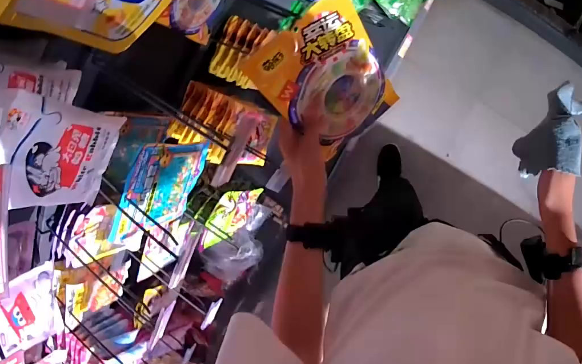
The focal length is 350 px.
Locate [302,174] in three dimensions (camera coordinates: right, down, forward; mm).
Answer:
(16, -10, 511)

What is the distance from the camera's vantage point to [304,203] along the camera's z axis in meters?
0.501

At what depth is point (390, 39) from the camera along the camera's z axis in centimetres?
117.2

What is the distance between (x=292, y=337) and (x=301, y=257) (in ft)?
0.369

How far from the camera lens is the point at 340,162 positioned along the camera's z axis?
1.311 meters

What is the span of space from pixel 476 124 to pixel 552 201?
1120 mm

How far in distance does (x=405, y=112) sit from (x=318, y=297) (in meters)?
1.051

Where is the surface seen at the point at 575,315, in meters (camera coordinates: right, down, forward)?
(0.365, 0.183, 0.321)

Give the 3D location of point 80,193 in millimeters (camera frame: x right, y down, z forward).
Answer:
(-233, 15, 337)

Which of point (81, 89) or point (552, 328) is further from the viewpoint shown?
point (81, 89)

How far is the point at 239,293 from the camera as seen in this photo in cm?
147.0

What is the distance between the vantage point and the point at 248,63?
437 millimetres

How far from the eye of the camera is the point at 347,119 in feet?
1.864

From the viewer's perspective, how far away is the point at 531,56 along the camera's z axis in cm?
114.3

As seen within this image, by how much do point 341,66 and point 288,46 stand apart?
0.091m

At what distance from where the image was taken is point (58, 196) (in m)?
0.305

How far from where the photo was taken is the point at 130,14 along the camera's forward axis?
344 millimetres

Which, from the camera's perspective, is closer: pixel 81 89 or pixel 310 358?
pixel 310 358

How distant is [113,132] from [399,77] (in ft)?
3.870

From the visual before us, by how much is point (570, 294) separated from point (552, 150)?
193mm
